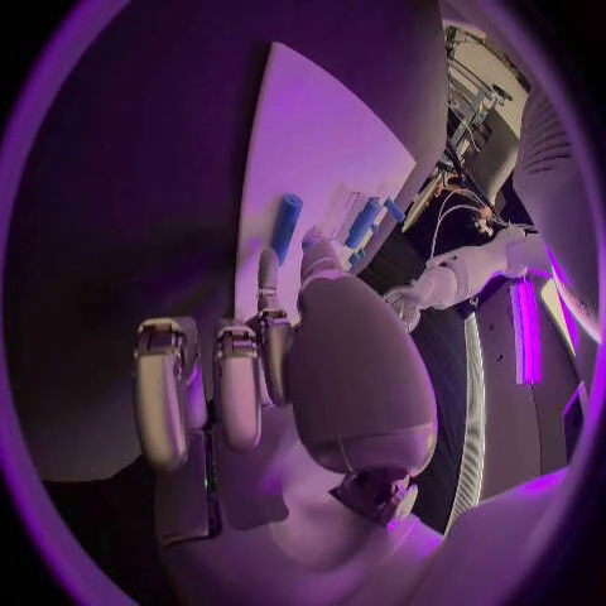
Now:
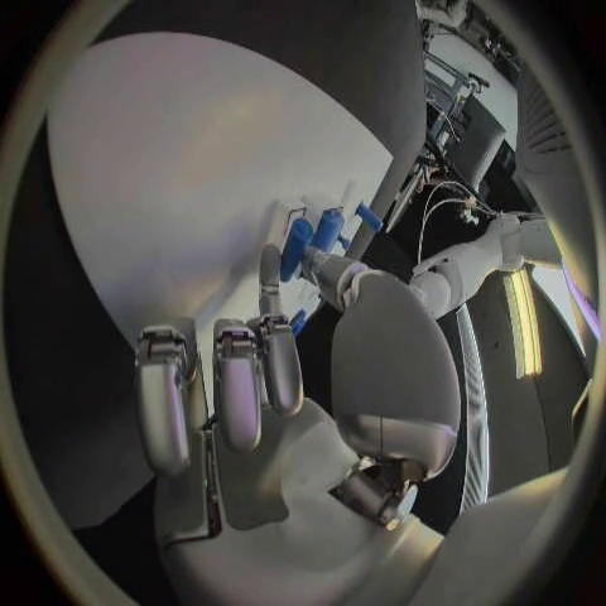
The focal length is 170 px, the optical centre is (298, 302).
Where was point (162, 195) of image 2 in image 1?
[299, 159]
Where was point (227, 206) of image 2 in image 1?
[322, 179]
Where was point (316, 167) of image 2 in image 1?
[368, 165]
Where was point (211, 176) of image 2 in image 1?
[321, 158]
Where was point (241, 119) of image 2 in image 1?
[342, 129]
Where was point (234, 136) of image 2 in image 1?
[337, 138]
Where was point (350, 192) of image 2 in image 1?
[385, 185]
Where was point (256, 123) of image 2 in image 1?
[348, 133]
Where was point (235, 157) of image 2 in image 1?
[334, 150]
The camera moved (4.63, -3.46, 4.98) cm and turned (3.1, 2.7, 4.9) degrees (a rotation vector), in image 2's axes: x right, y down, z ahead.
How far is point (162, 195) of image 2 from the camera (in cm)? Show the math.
Same point in image 1: (299, 159)
Lens distortion: too large to triangulate
Depth ≈ 5.2 cm
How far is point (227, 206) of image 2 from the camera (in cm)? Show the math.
Same point in image 1: (322, 179)
Lens distortion: too large to triangulate
Depth ≈ 8.4 cm
